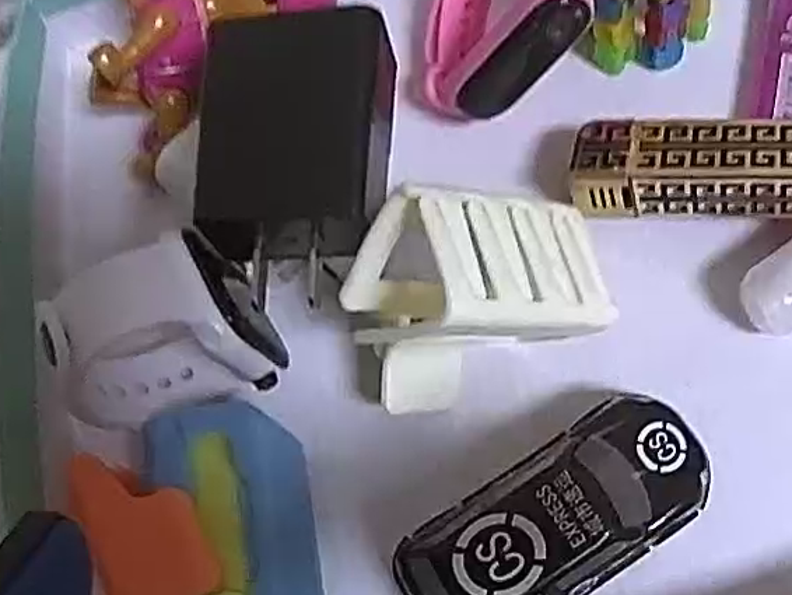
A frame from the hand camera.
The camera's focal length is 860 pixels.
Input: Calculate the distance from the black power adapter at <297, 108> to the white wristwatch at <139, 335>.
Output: 0.058 m.
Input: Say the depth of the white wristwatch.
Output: 0.167 m.
